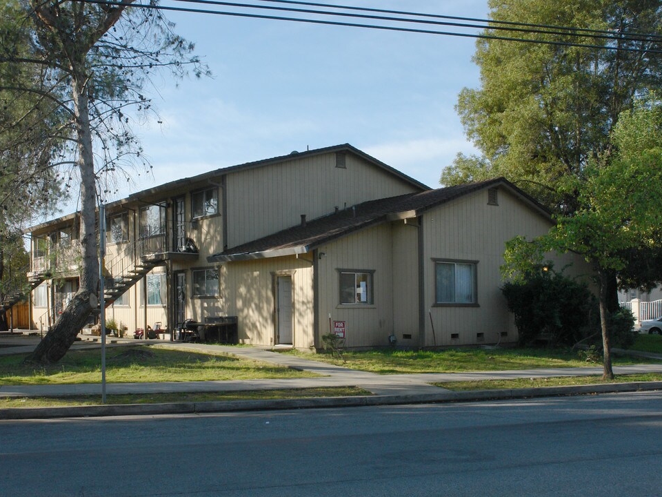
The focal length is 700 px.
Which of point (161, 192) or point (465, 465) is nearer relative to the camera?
point (465, 465)

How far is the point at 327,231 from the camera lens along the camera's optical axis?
21.9 m

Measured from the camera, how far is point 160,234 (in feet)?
90.8

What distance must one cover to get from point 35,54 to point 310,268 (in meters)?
9.31

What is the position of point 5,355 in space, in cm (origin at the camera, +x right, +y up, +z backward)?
(-1019, -333, -2151)

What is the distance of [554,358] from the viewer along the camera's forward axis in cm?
2040

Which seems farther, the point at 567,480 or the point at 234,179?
the point at 234,179

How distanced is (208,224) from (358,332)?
7.14 metres

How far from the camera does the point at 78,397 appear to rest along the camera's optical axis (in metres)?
12.2

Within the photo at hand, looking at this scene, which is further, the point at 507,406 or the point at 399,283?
the point at 399,283

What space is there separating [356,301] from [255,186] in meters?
6.03

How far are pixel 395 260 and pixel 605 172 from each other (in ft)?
28.5

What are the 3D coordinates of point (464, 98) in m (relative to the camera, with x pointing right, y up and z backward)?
(6.67, 7.50, -35.23)

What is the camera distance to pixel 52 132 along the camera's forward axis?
736 inches

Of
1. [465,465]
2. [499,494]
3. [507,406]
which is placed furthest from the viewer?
[507,406]

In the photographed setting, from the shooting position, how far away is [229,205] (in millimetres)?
24077

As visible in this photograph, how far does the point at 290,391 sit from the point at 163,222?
16.3m

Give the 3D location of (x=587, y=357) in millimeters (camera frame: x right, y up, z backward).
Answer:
(7131, -3038, -19689)

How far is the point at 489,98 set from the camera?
33634 millimetres

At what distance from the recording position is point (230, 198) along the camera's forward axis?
24.1m

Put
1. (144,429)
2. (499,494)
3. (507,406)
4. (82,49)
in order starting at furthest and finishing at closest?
(82,49)
(507,406)
(144,429)
(499,494)

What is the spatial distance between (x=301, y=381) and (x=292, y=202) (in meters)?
12.0

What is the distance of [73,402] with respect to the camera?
11.7 metres
